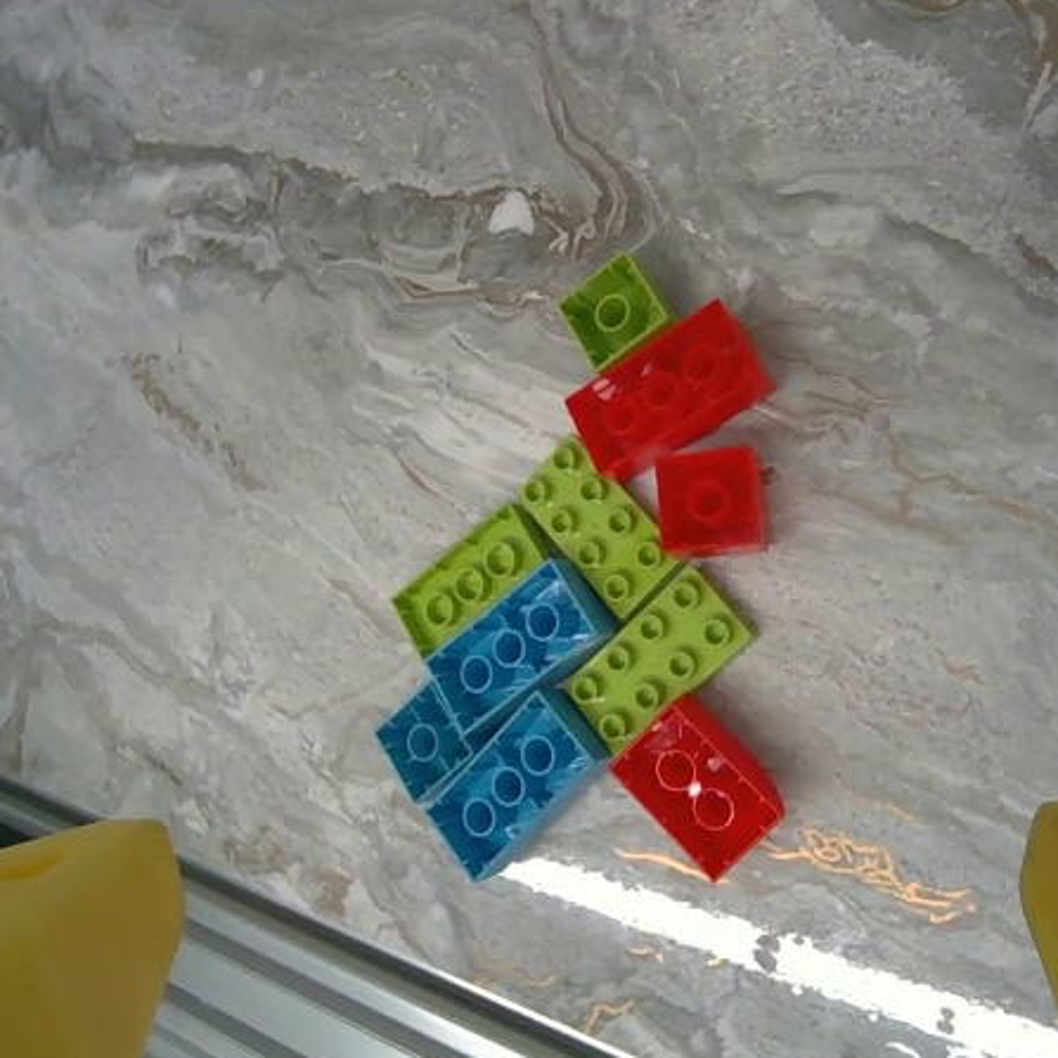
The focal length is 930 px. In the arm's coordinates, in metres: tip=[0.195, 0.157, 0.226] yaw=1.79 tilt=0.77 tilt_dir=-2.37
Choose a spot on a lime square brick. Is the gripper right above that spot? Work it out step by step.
Lime square brick: at (505, 550)
Going straight down, the gripper lands at: (916, 735)
Offset right in the image ≈ -0.139 m
Offset up in the image ≈ 0.067 m
Image right, in the arm's axes = (cos(yaw), sin(yaw)) = (cos(1.79), sin(1.79)) = (-0.217, 0.976)
Image up, in the arm's axes = (-sin(yaw), cos(yaw)) = (-0.976, -0.217)
Move = offset right · image right + offset up · image up = -0.139 · (-0.217, 0.976) + 0.067 · (-0.976, -0.217) = (-0.035, -0.150) m
Target = tip + move = (0.195, 0.157) + (-0.035, -0.150) = (0.160, 0.007) m
Length of the move = √((-0.035)² + (-0.150)²) = 0.154 m
Lined up (within 0.02 m)? 0.154 ≥ 0.02, so no
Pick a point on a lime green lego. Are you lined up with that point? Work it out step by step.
Lime green lego: at (685, 635)
Going straight down, the gripper lands at: (916, 735)
Offset right in the image ≈ -0.070 m
Offset up in the image ≈ 0.033 m
Image right, in the arm's axes = (cos(yaw), sin(yaw)) = (cos(1.79), sin(1.79)) = (-0.217, 0.976)
Image up, in the arm's axes = (-sin(yaw), cos(yaw)) = (-0.976, -0.217)
Move = offset right · image right + offset up · image up = -0.070 · (-0.217, 0.976) + 0.033 · (-0.976, -0.217) = (-0.017, -0.075) m
Target = tip + move = (0.195, 0.157) + (-0.017, -0.075) = (0.178, 0.082) m
Length of the move = √((-0.017)² + (-0.075)²) = 0.077 m
Lined up (within 0.02 m)? 0.077 ≥ 0.02, so no
